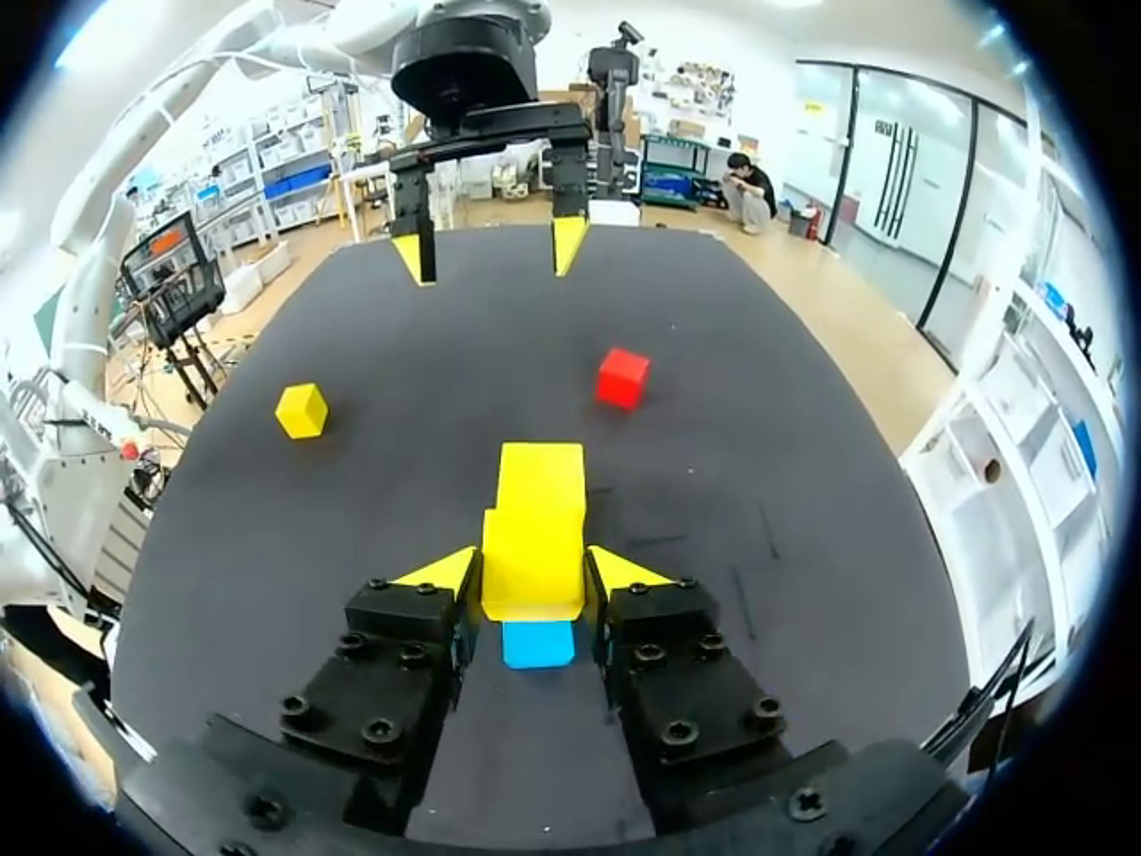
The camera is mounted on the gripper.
If I'm looking through this camera, how far away is the red cube at (624, 370) (millimeters)? -> 264
Is the breadth of the red cube at (624, 370) smaller than 50 mm? True or false? -> true
